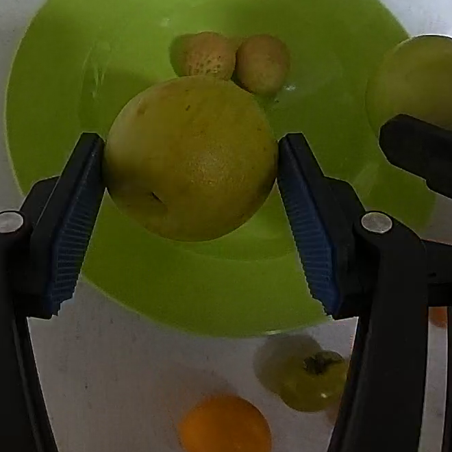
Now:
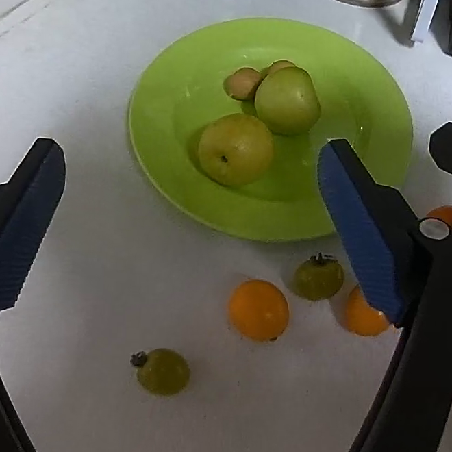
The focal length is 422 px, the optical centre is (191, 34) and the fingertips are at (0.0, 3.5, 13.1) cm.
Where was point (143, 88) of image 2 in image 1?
[37, 35]
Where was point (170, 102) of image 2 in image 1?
[78, 60]
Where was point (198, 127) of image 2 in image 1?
[115, 96]
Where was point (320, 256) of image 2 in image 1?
[319, 357]
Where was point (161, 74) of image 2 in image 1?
[68, 14]
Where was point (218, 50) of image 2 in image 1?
out of view
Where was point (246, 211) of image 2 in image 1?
[198, 280]
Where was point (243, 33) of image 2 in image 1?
out of view
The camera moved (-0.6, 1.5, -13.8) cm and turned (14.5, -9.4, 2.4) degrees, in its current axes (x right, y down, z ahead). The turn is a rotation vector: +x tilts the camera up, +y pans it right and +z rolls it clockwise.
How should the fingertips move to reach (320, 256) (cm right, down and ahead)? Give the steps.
Match in image 1: (319, 357)
Lens distortion: too large to triangulate
Depth by eye: about 21.4 cm
Right of the camera: about 7.6 cm
Down from the camera: about 13.0 cm
Offset = (right, down, depth) - fingertips = (7.6, 13.0, 21.4) - (0.0, 3.5, 13.1) = (7.6, 9.5, 8.3) cm
Between the fingers? no
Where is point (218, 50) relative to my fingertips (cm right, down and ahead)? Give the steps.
Match in image 1: out of view, so can't triangulate
Depth by eye: about 37.5 cm
Right of the camera = (x - centre x) * depth / focal length = (218 - 191) * 37.5 / 422 = 2.4 cm
Down from the camera = (y - centre y) * depth / focal length = (50 - 34) * 37.5 / 422 = 1.4 cm
Offset = (right, down, depth) - fingertips = (2.4, 1.4, 37.5) - (0.0, 3.5, 13.1) = (2.4, -2.1, 24.4) cm
Between the fingers? no
